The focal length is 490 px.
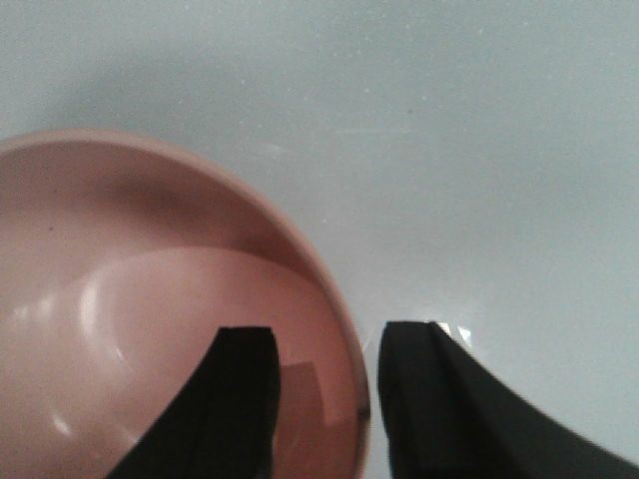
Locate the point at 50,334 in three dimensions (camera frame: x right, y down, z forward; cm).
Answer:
(-7.9, 3.1, 14.3)

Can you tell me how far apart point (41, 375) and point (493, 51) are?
16.2cm

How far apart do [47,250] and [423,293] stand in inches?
4.47

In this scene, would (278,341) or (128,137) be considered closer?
(128,137)

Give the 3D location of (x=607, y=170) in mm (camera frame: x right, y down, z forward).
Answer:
(85, -18, 147)

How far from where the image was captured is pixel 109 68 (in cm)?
16.5

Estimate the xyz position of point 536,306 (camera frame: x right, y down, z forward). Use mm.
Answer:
(68, 25, 156)

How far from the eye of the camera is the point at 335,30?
6.00 inches

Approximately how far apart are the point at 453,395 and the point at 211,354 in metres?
0.046

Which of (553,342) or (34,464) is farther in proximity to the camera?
(553,342)

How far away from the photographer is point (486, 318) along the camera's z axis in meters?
0.159

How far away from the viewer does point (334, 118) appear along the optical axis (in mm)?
156

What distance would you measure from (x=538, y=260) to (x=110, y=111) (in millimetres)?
149

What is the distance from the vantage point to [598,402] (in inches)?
6.20

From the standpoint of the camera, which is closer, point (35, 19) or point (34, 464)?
point (34, 464)

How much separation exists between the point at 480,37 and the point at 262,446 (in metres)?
0.129

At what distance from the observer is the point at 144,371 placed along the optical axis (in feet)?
0.493

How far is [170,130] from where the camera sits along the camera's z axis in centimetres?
16.5

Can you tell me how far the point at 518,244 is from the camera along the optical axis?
0.154 m

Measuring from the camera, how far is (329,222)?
0.530ft

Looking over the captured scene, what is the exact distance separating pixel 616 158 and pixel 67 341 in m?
0.171
